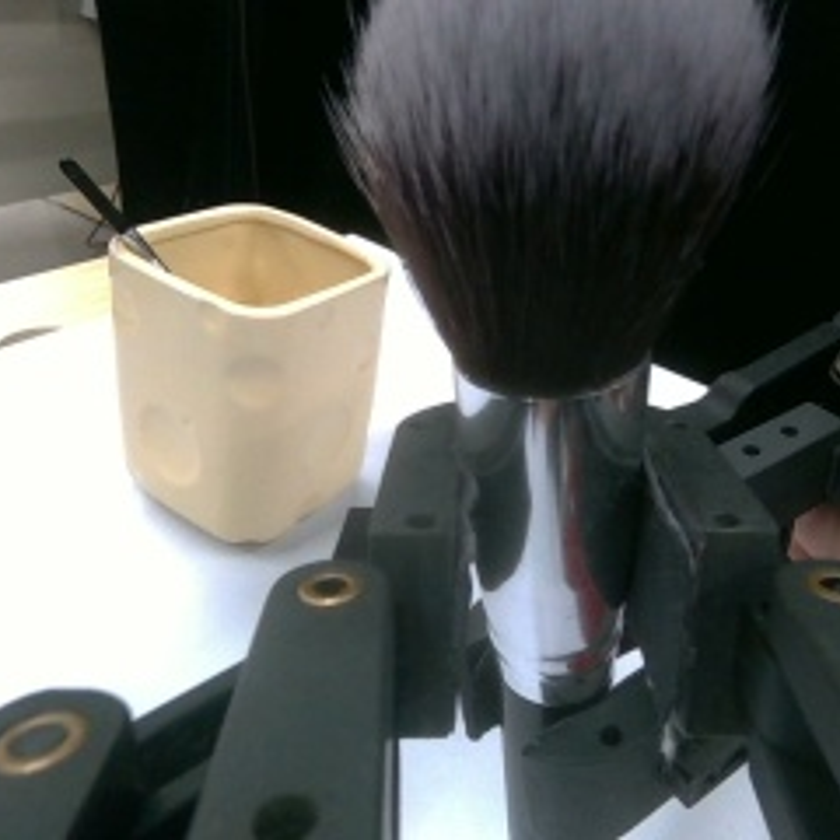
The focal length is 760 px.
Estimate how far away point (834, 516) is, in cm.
16.1
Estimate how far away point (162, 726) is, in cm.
6.6
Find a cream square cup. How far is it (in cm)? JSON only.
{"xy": [243, 376], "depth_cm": 25.4}
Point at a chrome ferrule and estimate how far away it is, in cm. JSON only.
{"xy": [551, 526], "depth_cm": 7.8}
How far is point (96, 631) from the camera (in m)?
0.261
